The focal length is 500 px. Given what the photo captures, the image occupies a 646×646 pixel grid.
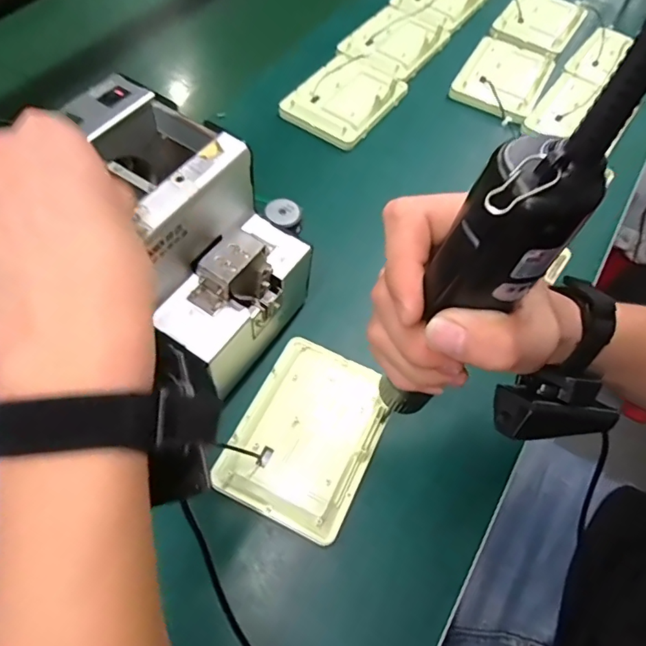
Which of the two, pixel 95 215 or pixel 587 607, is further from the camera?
pixel 587 607

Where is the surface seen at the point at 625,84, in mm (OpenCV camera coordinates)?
(82, -65, 136)

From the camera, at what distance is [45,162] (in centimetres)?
21.2

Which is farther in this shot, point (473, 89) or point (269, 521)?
point (473, 89)

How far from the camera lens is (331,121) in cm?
55.0

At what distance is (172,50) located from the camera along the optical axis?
73.1 centimetres

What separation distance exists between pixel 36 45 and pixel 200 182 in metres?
0.479

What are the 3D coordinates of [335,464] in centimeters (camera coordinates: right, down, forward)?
(0.9, 10.3, 36.3)

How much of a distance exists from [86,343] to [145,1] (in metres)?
0.838

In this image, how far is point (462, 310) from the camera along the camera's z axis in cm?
20.2

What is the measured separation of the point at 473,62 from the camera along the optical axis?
619mm

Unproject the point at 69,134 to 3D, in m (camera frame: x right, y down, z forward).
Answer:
(-0.114, -0.085, 0.225)

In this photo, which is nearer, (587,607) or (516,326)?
(516,326)

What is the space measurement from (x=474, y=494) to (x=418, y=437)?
6.5 cm

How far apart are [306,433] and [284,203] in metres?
0.220

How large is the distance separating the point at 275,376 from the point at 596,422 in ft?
0.741

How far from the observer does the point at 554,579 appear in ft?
1.476

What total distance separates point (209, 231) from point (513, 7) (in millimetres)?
572

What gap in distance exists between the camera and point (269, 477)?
1.168ft

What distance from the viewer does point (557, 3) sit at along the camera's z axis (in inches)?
27.75

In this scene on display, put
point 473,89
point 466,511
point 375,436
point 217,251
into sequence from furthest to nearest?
1. point 473,89
2. point 466,511
3. point 375,436
4. point 217,251

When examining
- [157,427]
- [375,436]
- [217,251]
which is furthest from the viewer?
[375,436]

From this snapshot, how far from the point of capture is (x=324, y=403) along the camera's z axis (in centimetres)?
38.3
